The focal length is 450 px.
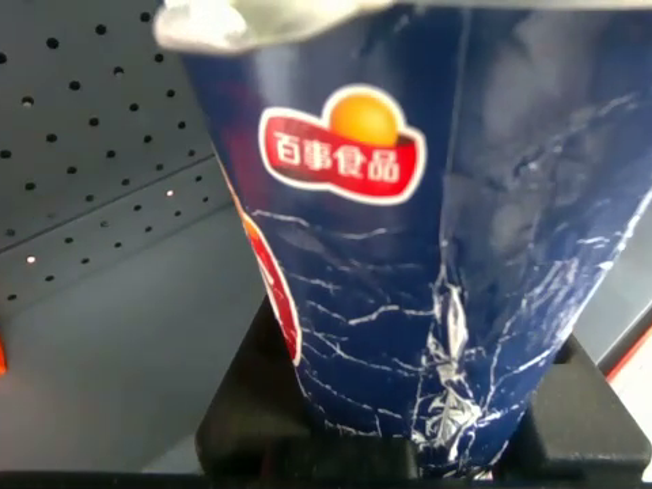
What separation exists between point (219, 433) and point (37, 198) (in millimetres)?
282

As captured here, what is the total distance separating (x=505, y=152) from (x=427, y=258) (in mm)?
13

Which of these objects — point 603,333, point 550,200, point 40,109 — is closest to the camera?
point 550,200

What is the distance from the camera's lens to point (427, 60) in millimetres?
36

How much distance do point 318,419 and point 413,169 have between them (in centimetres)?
4.4

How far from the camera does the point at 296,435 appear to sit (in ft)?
0.22

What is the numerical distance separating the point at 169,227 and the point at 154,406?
0.458 ft

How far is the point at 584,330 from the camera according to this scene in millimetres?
320

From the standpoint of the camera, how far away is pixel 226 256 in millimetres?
368

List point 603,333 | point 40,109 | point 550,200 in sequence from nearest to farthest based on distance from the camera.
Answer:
point 550,200
point 40,109
point 603,333

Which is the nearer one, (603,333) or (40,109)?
(40,109)

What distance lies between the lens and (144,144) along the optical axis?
30.9 centimetres

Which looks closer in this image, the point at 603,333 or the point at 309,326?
the point at 309,326

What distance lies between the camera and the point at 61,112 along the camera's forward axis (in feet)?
0.87

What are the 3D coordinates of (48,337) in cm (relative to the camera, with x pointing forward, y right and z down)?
(32.2, -19.0, 6.4)

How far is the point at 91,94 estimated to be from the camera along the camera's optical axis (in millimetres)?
270

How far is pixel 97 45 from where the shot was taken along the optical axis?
256mm

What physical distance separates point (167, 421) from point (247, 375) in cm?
24.2

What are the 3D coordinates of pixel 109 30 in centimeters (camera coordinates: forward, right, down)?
(25.5, -11.7, -11.6)

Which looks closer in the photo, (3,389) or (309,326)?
(309,326)

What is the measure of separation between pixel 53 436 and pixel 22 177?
0.16m

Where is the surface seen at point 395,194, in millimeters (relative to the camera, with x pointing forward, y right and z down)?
(41, 6, -4)

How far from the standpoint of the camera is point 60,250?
1.059ft
